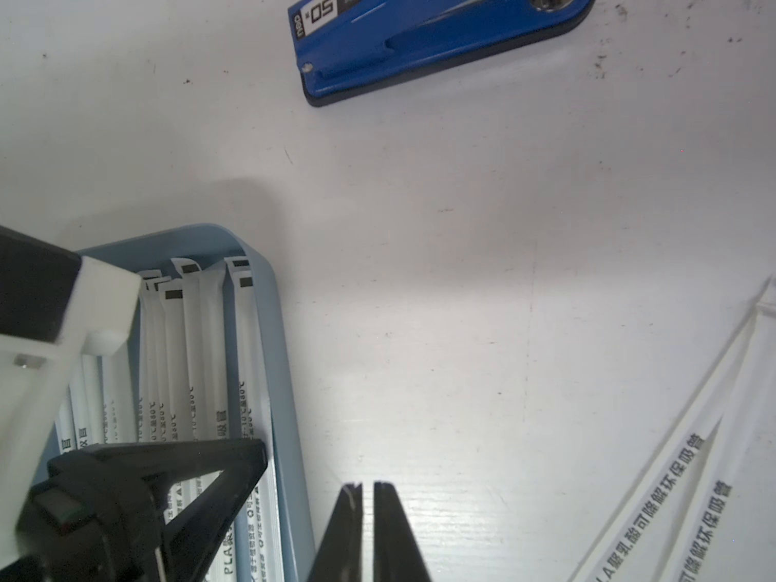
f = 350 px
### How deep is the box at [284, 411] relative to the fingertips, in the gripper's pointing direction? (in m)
0.086 metres ahead.

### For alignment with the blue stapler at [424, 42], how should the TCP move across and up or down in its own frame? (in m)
Go 0.033 metres right and 0.122 metres up.

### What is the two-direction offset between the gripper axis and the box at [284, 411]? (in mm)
Move 42 millimetres left and 47 millimetres down.

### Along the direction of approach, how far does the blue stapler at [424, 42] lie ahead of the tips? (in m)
I'd say 0.154 metres.

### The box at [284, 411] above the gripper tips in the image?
Yes.

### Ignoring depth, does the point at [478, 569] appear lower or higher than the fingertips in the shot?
The point at [478, 569] is lower in the shot.

